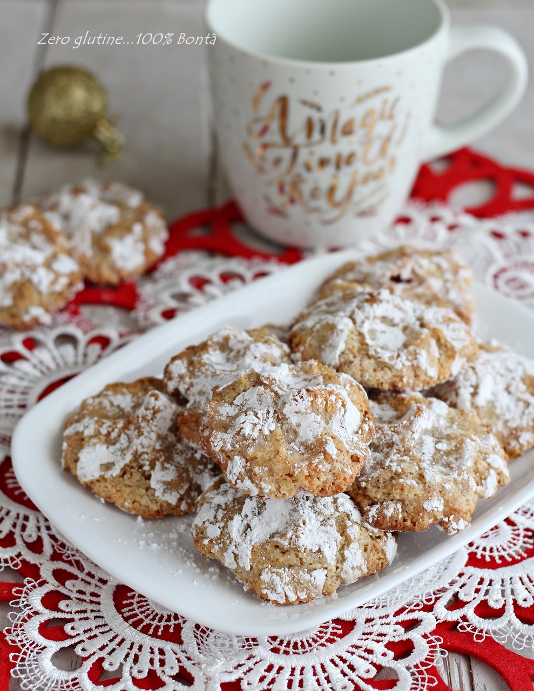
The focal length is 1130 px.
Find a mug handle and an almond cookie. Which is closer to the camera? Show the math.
Mug handle: pixel (496, 104), depth ≈ 42.4 cm
Almond cookie: pixel (289, 542), depth ≈ 29.8 cm
Compare the depths: 29.8 < 42.4
Answer: almond cookie
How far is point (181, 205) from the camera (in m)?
0.463
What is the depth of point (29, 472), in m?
0.322
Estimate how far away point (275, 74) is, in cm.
37.9
